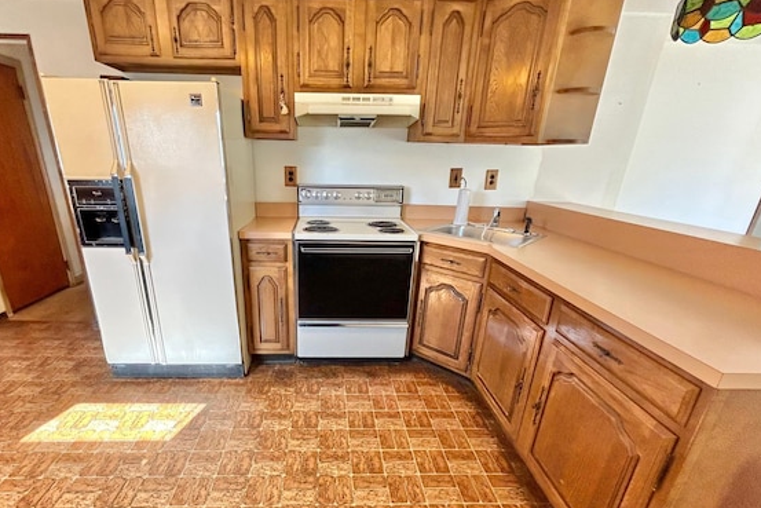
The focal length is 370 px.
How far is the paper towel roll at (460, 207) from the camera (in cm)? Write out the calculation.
Opposite edges: (466, 187), (459, 226)
Real span ≈ 26.9 cm
Span in pixels = sqrt((466 - 459)^2 + (226 - 187)^2) = 40 px
Distance = focal length * real span / span in pixels = 370 * 26.9 / 40 = 248.8 cm
